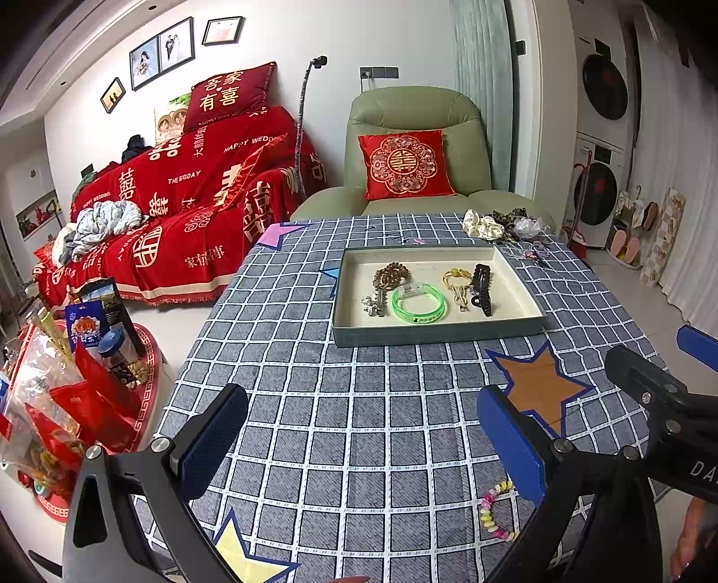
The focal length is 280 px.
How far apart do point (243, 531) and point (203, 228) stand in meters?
1.280

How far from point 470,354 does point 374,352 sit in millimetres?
122

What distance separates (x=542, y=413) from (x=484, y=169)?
1372 millimetres

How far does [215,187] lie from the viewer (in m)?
1.451

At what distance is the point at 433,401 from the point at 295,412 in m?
0.150

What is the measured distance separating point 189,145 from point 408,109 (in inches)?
56.23

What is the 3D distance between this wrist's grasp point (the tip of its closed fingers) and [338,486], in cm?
15.7

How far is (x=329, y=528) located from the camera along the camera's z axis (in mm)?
182

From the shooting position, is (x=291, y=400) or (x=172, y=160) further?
(x=172, y=160)

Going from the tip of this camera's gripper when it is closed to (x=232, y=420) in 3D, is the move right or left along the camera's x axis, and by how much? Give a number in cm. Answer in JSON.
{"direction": "left", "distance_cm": 5.0}

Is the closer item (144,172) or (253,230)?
(253,230)

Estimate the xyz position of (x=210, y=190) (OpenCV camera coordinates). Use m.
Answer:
(-0.962, -0.738, 1.457)

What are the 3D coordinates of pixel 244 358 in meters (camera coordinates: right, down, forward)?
(-0.158, 0.070, 0.345)

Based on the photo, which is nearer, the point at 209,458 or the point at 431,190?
the point at 209,458

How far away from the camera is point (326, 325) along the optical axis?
0.389 meters

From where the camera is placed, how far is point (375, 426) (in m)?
0.264

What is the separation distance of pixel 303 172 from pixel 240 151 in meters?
0.482

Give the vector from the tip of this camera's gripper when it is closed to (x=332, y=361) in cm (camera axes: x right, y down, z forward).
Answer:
(-3.6, 3.2, 20.3)

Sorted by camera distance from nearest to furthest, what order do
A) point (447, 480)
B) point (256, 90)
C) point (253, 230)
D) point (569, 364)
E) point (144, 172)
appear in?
point (447, 480) → point (569, 364) → point (253, 230) → point (256, 90) → point (144, 172)

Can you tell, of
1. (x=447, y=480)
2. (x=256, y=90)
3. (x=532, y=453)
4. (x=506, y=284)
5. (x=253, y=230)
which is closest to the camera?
(x=532, y=453)

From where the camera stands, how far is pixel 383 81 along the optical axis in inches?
55.30

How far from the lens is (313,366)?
330 mm

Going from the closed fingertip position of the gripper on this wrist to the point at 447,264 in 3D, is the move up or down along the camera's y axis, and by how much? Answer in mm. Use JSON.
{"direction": "up", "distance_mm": 113}

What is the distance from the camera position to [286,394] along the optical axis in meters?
0.301

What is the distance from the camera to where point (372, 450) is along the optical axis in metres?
0.243

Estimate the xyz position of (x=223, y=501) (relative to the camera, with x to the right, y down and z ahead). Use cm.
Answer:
(-13.6, 19.0, 19.6)

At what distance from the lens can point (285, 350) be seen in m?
0.351
